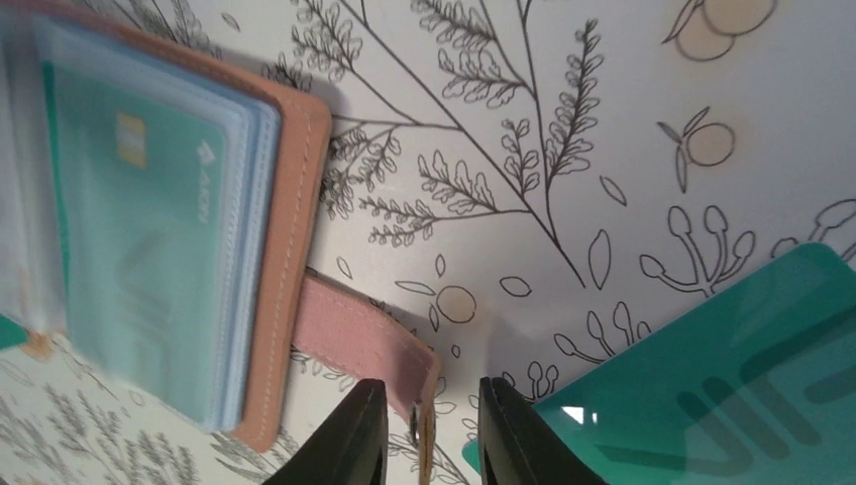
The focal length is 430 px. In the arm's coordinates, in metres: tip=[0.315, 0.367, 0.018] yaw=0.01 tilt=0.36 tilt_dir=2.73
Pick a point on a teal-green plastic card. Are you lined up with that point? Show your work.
Teal-green plastic card: at (137, 152)
Spot straight below the gripper: (444, 391)
Error right in the image ≈ -0.070 m
Error up in the image ≈ 0.054 m
Image right, in the arm's axes = (cos(yaw), sin(yaw)) = (cos(0.01), sin(0.01)) = (1.000, 0.010)
Image up, in the arm's axes = (-sin(yaw), cos(yaw)) = (-0.010, 1.000)
Move = error right * image right + error up * image up = -0.070 * (1.000, 0.010) + 0.054 * (-0.010, 1.000) = (-0.071, 0.053) m
New position = tip + move = (0.315, 0.367) + (-0.071, 0.053) = (0.244, 0.420) m
Distance to move = sqrt((-0.071)^2 + 0.053^2) = 0.089 m
Lined up (within 0.02 m)? 0.089 >= 0.02, so no
